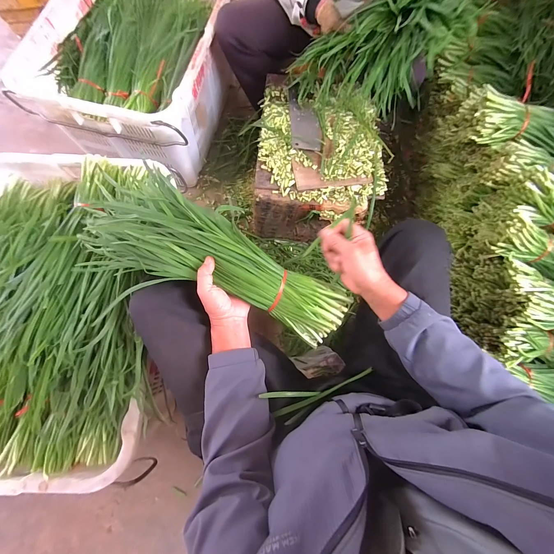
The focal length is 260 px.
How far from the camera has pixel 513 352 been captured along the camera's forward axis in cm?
59.6

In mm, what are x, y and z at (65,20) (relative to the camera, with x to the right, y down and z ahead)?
(-661, -802, 817)

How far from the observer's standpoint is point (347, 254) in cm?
42.3

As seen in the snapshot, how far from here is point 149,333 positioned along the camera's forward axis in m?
0.422

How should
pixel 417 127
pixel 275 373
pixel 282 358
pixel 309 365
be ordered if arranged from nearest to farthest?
1. pixel 275 373
2. pixel 282 358
3. pixel 309 365
4. pixel 417 127

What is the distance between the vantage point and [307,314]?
44.5cm

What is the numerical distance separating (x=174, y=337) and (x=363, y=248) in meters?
0.337

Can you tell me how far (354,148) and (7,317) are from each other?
88.7 cm

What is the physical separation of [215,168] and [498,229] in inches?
37.54

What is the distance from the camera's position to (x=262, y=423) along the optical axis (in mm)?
425

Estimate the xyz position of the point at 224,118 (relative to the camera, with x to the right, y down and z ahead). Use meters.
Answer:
(-0.235, -0.710, 1.170)

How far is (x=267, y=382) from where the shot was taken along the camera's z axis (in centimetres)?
47.0

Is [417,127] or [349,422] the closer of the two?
[349,422]

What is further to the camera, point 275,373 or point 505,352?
point 505,352

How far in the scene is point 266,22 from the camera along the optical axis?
810 millimetres

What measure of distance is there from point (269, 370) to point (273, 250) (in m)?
0.567

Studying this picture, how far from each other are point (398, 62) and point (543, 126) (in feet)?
1.316

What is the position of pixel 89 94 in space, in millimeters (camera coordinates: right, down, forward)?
(-562, -548, 782)

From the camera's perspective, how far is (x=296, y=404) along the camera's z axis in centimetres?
46.1

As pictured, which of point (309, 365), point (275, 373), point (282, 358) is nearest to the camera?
point (275, 373)

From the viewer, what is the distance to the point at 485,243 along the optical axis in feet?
2.081

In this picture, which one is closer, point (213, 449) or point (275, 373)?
point (213, 449)

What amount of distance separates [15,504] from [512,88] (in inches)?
82.27
